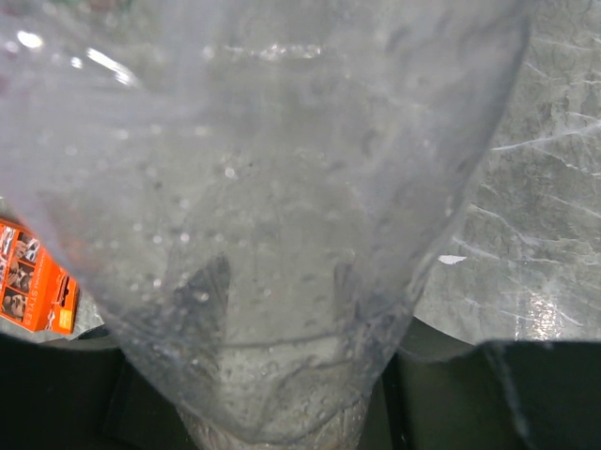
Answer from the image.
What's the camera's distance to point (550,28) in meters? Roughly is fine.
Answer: around 0.26 m
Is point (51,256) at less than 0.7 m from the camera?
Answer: yes
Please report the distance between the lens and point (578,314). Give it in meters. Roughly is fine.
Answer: around 0.24 m
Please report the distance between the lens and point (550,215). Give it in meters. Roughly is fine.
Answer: around 0.25 m
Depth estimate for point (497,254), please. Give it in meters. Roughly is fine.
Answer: around 0.26 m
